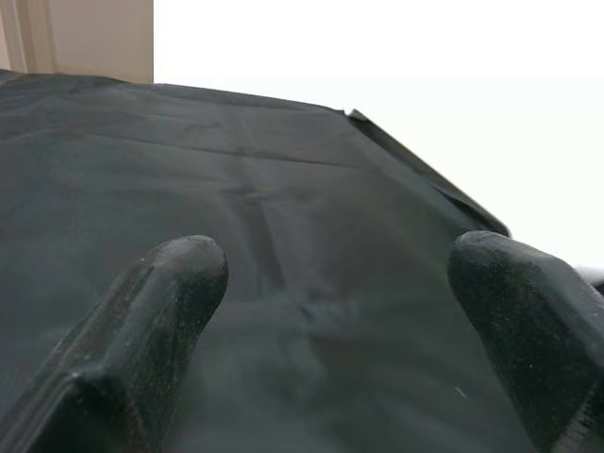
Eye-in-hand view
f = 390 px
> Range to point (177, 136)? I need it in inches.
15.8 in
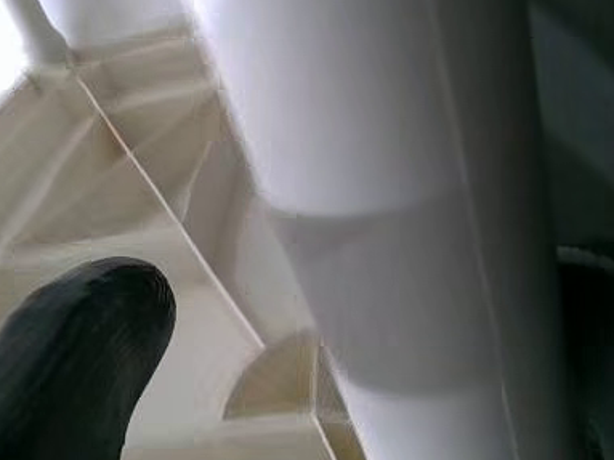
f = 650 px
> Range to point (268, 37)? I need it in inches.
2.5 in
